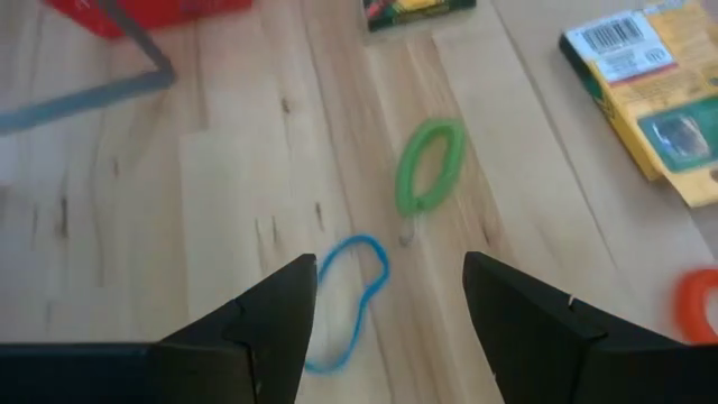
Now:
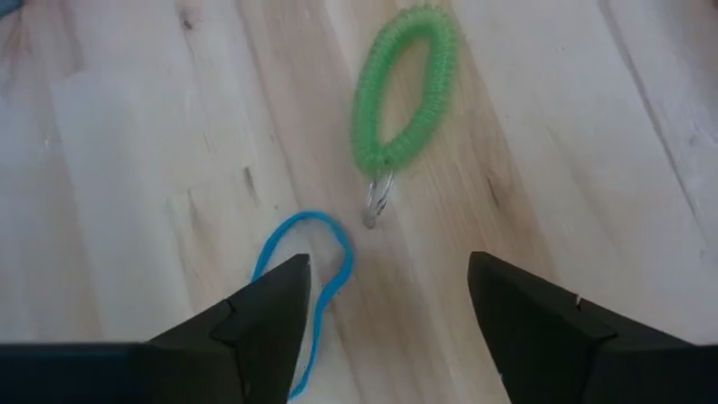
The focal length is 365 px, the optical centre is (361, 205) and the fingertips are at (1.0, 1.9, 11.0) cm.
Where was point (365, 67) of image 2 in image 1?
[407, 146]
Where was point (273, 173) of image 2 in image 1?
[336, 208]
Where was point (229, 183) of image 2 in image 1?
[303, 212]
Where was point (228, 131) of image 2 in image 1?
[306, 178]
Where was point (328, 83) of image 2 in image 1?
[380, 154]
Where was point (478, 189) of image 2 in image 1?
[476, 231]
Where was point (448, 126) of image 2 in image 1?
[457, 189]
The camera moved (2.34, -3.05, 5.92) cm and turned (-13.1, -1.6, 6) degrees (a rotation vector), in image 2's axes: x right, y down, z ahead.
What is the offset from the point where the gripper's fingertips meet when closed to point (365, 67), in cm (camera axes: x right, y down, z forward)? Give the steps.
Match in image 1: (407, 146)
Lens distortion: small
With the camera's turn undone = (407, 146) rotated by (13.1, 1.6, -6) degrees = (409, 50)
Shift in x = 409 − 365 = 44 px
Pixels from centre = 409 − 361 = 48 px
Depth = (focal length × move right − pixels from centre × move ahead) / shift = (365 × 2.34 − 48 × 5.92) / 44 = (854.1 − 284.16) / 44 = 569.94 / 44 = 13.0 cm
Right of the camera = (x − centre x) × depth / focal length = (365 − 361) × 13.0 / 365 = 0.1 cm
Down from the camera = (y − centre y) × depth / focal length = (67 − 205) × 13.0 / 365 = -4.9 cm
Offset = (right, down, depth) − fingertips = (0.1, -4.9, 13.0) − (1.0, 1.9, 11.0) = (-0.9, -6.8, 2.0) cm
Between the fingers? no
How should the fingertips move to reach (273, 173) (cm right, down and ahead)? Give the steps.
Match in image 1: (336, 208)
Lens distortion: small
With the camera's turn undone = (336, 208) rotated by (13.1, 1.6, -6) degrees = (342, 126)
Shift in x = 342 − 273 = 69 px
Pixels from centre = 342 − 361 = -19 px
Depth = (focal length × move right − pixels from centre × move ahead) / shift = (365 × 2.34 − (-19) × 5.92) / 69 = (854.1 − (-112.48)) / 69 = 966.58 / 69 = 14.0 cm
Right of the camera = (x − centre x) × depth / focal length = (273 − 361) × 14.0 / 365 = -3.4 cm
Down from the camera = (y − centre y) × depth / focal length = (173 − 205) × 14.0 / 365 = -1.2 cm
Offset = (right, down, depth) − fingertips = (-3.4, -1.2, 14.0) − (1.0, 1.9, 11.0) = (-4.4, -3.1, 3.0) cm
Between the fingers? no
